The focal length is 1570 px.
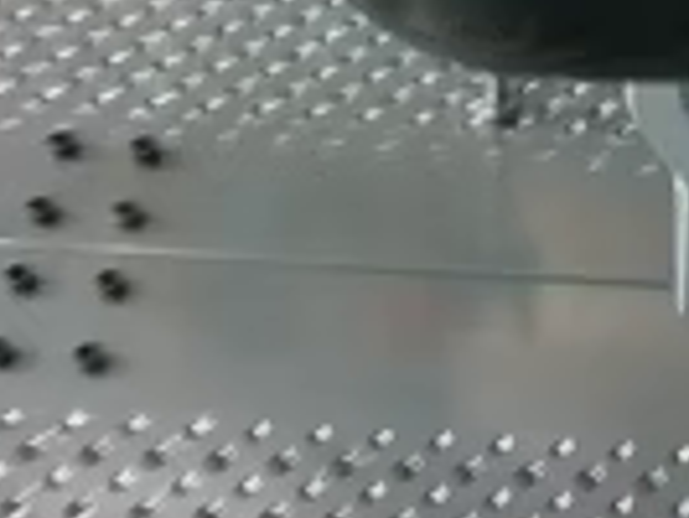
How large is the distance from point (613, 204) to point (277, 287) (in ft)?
0.412

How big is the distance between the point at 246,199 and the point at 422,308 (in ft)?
0.265

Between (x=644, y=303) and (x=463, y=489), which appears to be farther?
(x=644, y=303)

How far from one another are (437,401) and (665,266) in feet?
0.320

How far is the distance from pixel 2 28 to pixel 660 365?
0.964 ft

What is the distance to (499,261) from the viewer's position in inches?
22.29

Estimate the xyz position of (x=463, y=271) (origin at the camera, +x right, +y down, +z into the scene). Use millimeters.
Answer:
(42, 5, 564)

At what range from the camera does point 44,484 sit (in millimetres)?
530

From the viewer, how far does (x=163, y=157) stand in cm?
60.5

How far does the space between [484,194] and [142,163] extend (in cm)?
12.6

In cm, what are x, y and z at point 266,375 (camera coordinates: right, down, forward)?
(-2.5, 3.9, 54.6)

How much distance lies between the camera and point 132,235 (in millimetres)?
584

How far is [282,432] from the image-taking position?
533mm

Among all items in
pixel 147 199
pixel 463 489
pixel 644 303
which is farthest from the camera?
pixel 147 199

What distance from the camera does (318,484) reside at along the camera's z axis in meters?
0.522

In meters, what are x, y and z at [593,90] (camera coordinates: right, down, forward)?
(0.096, -0.066, 0.610)

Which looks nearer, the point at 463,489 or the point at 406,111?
the point at 463,489

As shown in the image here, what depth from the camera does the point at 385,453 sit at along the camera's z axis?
0.525m

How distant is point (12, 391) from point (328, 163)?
0.447ft

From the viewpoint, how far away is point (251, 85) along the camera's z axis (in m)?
0.622

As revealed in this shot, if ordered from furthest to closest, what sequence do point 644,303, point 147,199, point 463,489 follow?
point 147,199, point 644,303, point 463,489

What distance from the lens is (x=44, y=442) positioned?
0.539 m
